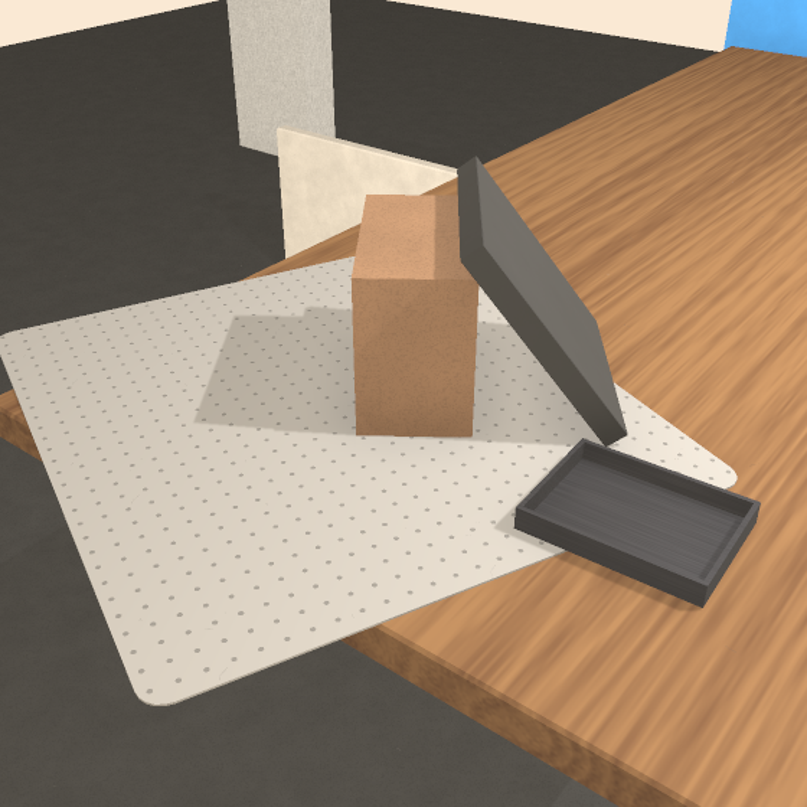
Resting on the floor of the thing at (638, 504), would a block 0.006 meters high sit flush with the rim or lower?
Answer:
yes
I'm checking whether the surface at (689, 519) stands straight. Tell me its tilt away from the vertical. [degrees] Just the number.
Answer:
90
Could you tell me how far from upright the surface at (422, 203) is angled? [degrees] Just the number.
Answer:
90
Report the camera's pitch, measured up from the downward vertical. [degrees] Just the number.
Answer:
57
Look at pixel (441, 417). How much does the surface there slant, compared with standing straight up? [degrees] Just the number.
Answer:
0
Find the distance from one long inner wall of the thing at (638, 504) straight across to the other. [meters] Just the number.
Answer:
0.076
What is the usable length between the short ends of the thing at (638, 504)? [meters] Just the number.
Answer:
0.104
